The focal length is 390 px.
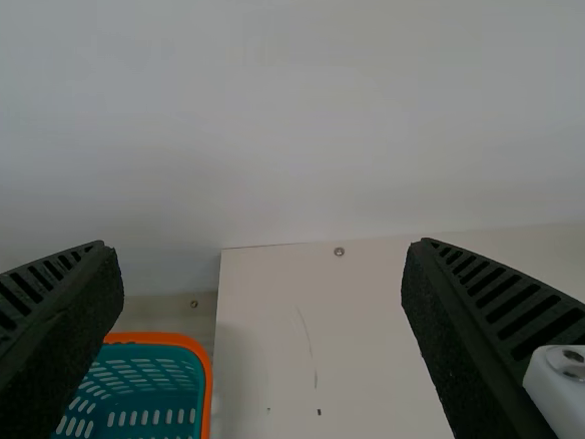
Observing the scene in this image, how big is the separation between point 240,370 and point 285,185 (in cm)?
23.0

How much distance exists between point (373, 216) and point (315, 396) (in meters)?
0.234

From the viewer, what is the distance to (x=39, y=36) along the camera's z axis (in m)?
0.316

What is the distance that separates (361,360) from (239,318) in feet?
0.530

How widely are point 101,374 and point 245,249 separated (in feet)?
0.847

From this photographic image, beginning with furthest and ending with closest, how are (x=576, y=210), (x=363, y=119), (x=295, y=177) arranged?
(x=576, y=210) > (x=295, y=177) > (x=363, y=119)

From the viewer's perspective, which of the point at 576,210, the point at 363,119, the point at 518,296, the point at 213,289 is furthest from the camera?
the point at 213,289

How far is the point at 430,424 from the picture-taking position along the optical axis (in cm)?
42.5

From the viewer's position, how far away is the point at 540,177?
0.467 metres

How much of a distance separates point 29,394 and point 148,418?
0.600m

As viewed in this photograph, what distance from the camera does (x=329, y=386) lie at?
1.494 feet

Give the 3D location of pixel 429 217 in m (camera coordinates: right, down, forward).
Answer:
(0.185, -0.002, 0.529)

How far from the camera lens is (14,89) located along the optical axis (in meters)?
0.354

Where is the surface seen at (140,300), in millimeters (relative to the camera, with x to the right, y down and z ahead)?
(-263, 140, 673)

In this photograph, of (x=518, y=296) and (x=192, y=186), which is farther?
(x=192, y=186)

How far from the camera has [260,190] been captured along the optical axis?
0.474 m

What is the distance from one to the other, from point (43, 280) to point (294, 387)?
41.3 cm

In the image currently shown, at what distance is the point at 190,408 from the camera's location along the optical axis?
1.924ft

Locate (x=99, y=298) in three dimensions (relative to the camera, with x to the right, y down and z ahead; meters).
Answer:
(-0.050, 0.020, 0.100)

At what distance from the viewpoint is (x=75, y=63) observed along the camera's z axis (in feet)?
1.102

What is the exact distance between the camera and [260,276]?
54.2 cm

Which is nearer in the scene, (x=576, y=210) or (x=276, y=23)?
(x=276, y=23)

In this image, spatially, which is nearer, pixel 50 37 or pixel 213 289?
pixel 50 37
